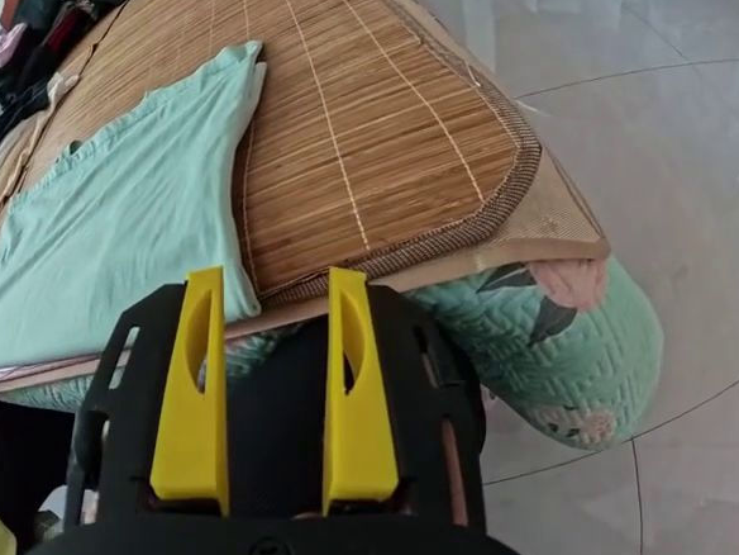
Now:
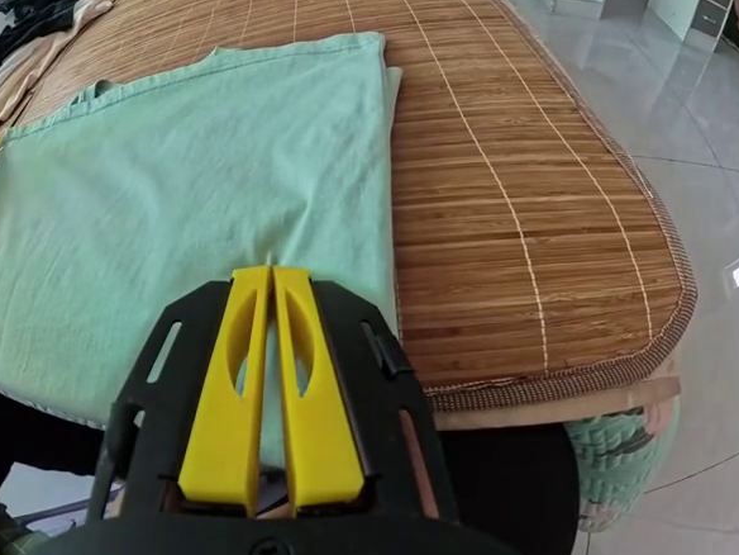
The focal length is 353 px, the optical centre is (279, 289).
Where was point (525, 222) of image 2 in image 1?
[346, 146]
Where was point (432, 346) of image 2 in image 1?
[271, 258]
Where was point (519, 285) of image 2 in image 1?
[337, 193]
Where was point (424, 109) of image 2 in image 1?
[291, 94]
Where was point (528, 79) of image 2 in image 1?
[381, 37]
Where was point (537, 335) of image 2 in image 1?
[354, 226]
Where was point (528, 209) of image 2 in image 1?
[351, 137]
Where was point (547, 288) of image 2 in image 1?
[362, 188]
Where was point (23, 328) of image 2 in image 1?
[31, 332]
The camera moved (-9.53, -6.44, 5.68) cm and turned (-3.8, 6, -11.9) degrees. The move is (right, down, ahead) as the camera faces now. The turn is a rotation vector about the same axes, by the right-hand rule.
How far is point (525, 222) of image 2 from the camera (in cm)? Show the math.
In image 1: (346, 146)
Lens distortion: too large to triangulate
Depth: about 16.7 cm
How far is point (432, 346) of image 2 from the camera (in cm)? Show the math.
In image 1: (271, 258)
Lens distortion: too large to triangulate
Depth: about 15.8 cm
